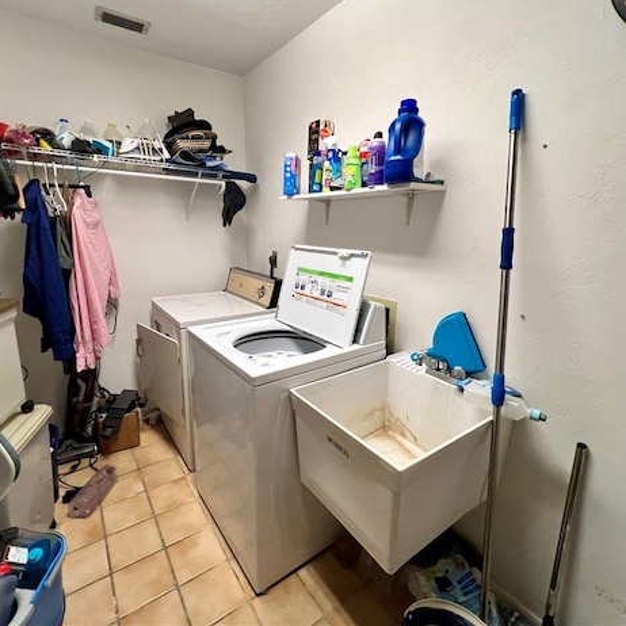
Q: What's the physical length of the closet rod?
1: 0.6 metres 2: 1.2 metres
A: 2: 1.2 metres
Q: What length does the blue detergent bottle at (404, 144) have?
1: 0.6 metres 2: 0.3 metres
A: 2: 0.3 metres
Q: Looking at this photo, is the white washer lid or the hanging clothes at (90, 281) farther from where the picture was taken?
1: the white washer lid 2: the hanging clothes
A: 2: the hanging clothes
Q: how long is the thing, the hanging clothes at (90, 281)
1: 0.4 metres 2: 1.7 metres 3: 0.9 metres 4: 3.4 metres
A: 3: 0.9 metres
